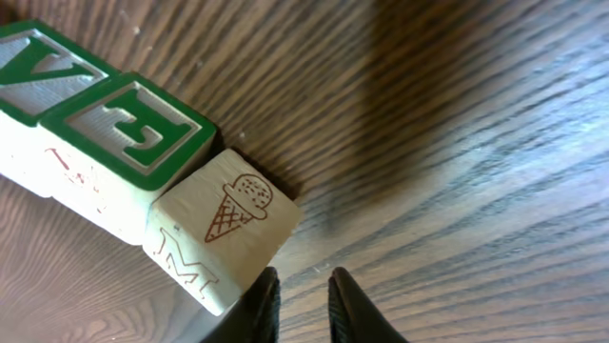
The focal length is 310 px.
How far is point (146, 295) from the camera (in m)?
0.209
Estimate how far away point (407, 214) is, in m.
0.090
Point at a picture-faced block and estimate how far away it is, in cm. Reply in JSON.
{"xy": [127, 141], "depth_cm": 7.5}
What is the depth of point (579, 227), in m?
0.075
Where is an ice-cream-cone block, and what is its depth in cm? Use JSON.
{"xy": [223, 220], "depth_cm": 7.7}
